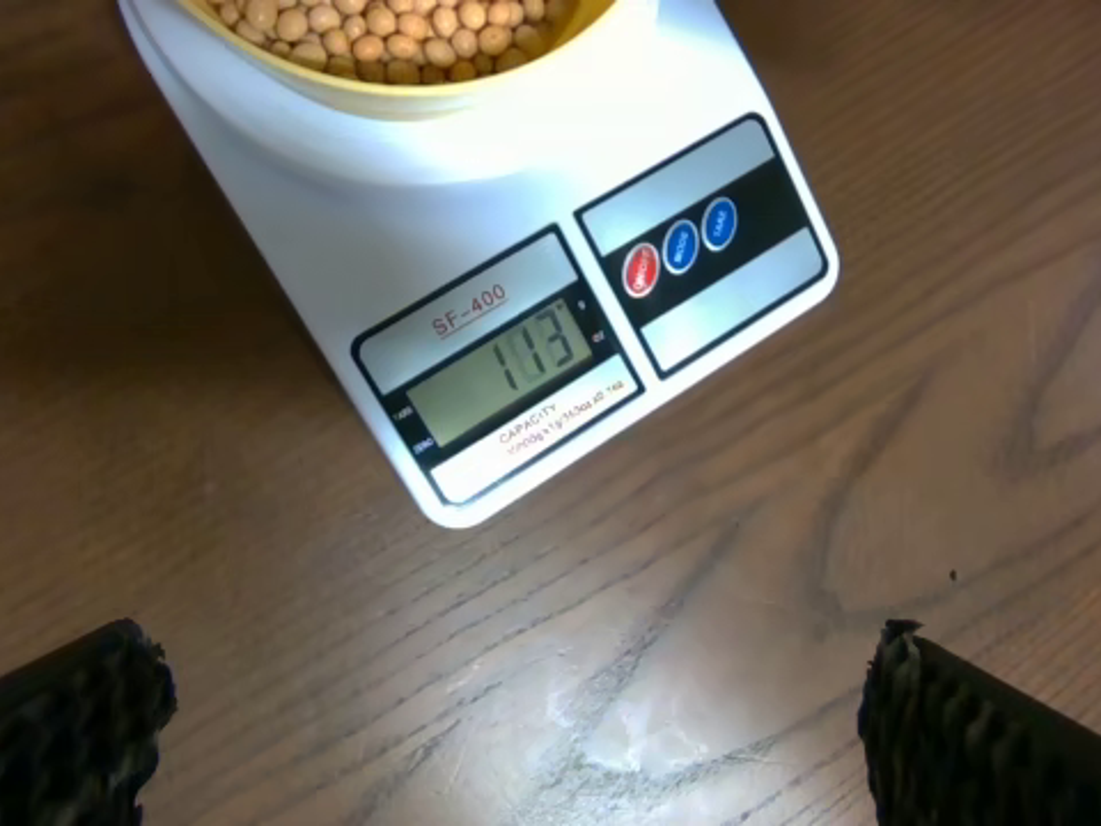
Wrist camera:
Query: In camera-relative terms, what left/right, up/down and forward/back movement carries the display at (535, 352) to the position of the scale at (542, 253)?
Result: Right: 2 millimetres, up: 28 millimetres, back: 2 millimetres.
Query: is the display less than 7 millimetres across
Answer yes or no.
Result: No.
